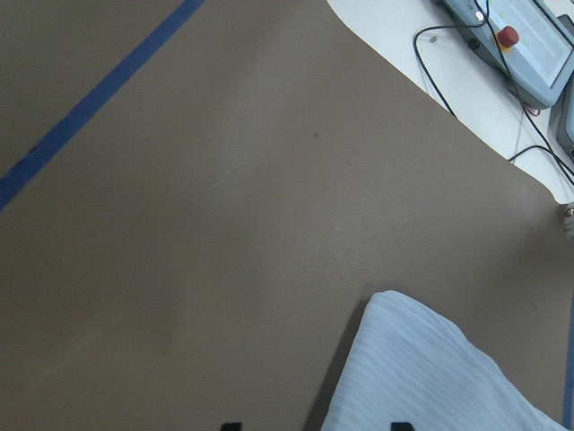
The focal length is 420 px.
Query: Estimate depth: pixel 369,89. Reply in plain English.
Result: In camera coordinates, pixel 369,89 has a depth of 337 mm.
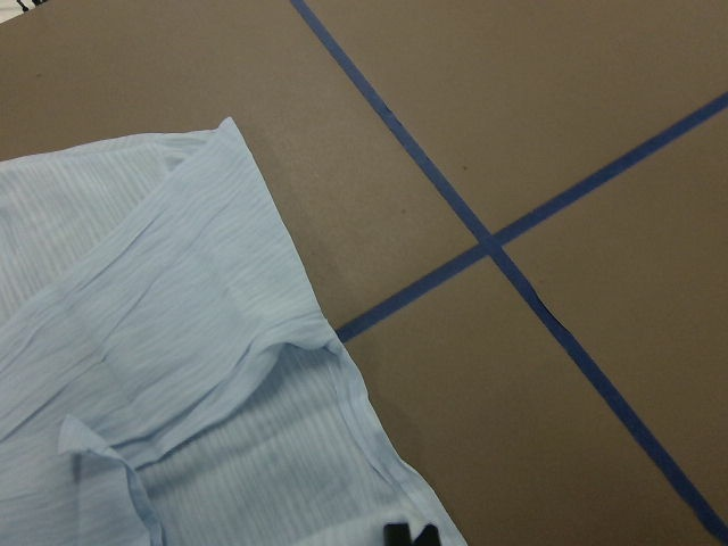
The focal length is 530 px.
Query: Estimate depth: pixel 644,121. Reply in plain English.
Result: In camera coordinates, pixel 644,121 has a depth of 377 mm.
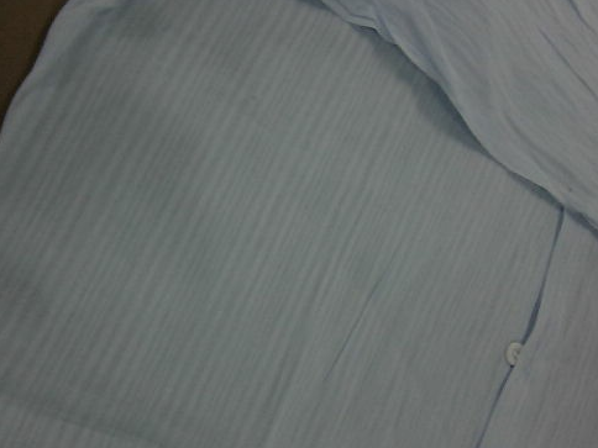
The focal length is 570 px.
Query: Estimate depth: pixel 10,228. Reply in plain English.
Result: In camera coordinates, pixel 10,228 has a depth of 221 mm.
